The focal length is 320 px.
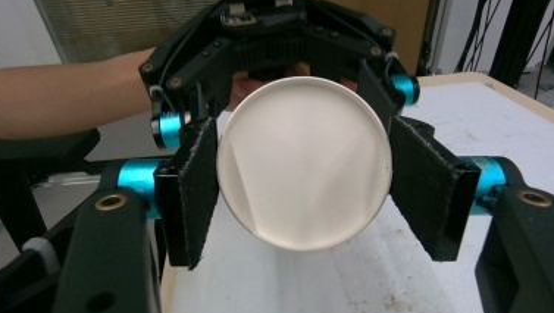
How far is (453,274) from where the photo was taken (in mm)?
261

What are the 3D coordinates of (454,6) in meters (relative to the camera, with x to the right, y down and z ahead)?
(0.956, -0.806, 1.710)

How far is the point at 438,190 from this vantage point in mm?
77

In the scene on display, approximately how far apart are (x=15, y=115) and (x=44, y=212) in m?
1.185

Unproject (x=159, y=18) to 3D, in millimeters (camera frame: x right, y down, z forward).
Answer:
(-653, -768, 1770)

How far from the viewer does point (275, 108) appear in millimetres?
95

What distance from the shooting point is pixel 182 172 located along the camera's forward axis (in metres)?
0.073

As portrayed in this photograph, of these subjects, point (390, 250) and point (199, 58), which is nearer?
point (199, 58)

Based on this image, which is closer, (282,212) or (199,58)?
(282,212)

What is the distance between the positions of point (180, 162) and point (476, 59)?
4.483ft

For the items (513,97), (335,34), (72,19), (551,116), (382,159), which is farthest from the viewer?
(72,19)

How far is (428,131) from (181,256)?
7.6 centimetres

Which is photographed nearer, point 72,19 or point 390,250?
point 390,250

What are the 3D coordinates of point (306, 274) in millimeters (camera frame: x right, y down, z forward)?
(25, 101, 273)

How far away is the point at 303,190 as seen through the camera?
0.316 feet

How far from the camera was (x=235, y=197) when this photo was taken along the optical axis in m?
0.096

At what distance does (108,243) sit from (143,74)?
0.392ft

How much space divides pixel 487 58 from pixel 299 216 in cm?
178.0

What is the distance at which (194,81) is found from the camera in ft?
0.507

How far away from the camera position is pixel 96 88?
1.036ft

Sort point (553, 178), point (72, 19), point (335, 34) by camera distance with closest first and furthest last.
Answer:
point (335, 34), point (553, 178), point (72, 19)

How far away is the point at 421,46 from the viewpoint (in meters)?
1.879

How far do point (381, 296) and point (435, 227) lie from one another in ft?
0.653
